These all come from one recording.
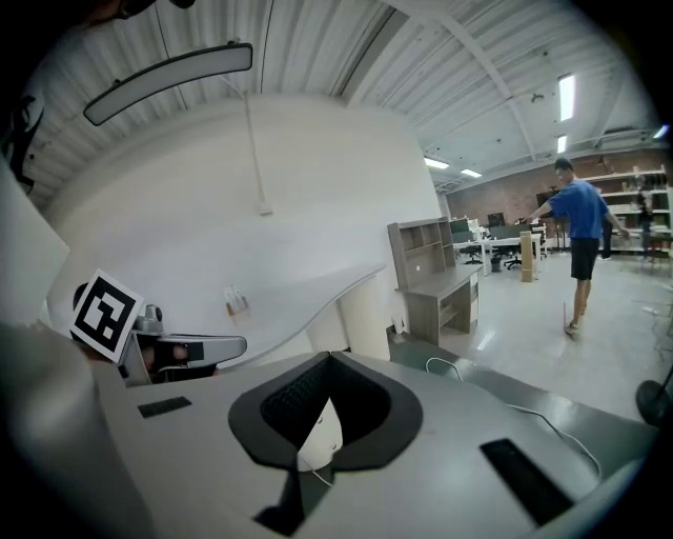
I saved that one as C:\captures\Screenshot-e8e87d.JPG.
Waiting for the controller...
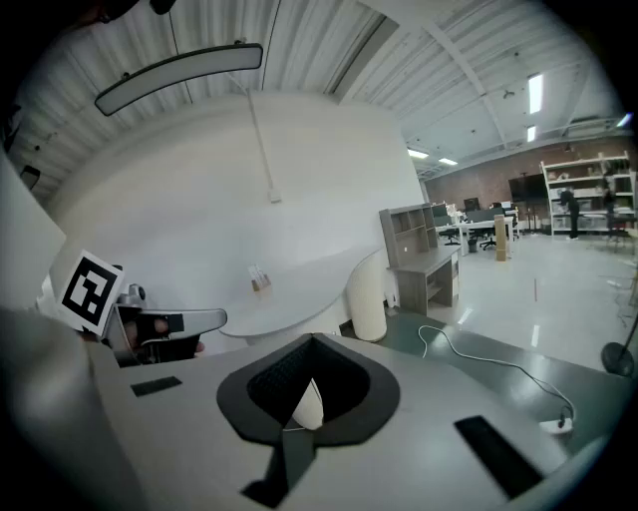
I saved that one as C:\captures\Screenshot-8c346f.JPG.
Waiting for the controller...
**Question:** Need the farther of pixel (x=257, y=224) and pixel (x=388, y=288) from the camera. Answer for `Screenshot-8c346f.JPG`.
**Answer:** pixel (x=388, y=288)

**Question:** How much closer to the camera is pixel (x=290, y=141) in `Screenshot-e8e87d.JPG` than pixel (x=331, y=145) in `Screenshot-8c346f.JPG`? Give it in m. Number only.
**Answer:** 0.207

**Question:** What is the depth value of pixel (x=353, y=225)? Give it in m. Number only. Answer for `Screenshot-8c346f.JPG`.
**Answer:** 1.350

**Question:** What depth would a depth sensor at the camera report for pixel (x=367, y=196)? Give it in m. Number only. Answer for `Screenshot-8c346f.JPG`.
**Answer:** 1.405

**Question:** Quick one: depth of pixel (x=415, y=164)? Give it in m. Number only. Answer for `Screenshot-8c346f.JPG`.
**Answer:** 3.893

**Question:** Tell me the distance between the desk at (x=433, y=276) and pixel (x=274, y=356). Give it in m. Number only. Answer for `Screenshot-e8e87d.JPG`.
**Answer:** 1.624

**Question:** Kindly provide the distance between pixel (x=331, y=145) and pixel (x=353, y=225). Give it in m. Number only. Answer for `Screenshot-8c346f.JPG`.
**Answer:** 0.817

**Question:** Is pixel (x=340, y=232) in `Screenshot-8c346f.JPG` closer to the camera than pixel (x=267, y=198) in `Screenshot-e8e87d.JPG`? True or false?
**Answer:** false

